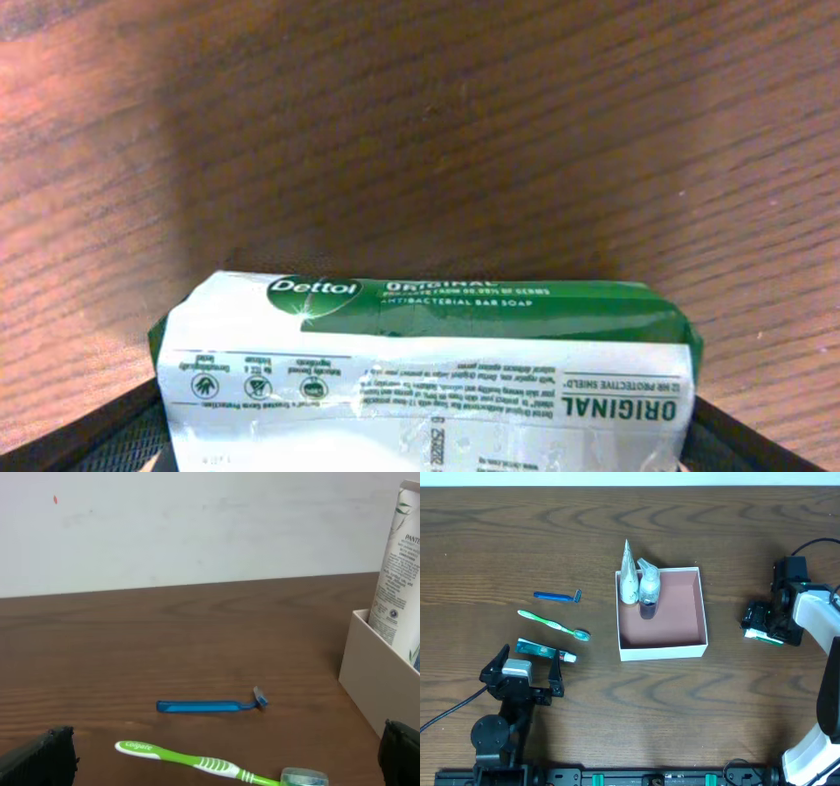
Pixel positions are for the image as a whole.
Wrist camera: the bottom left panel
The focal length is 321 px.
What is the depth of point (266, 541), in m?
0.583
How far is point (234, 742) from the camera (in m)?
0.300
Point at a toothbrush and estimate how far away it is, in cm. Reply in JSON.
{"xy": [228, 767], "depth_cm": 26.9}
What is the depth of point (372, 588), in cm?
57.7
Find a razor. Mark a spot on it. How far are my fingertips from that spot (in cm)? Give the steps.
Where the fingertips would meet: at (217, 740), depth ≈ 9.5 cm
Razor: at (210, 707), depth ≈ 33.3 cm
Ahead = object depth − fingertip depth = 33.3 − 9.5 = 23.8 cm
Right of the fingertips ≈ -0.9 cm
Down from the fingertips ≈ 4.9 cm
Total distance = √(ahead² + right² + down²) = √(23.8² + (-0.9)² + 4.9²) = 24.3 cm
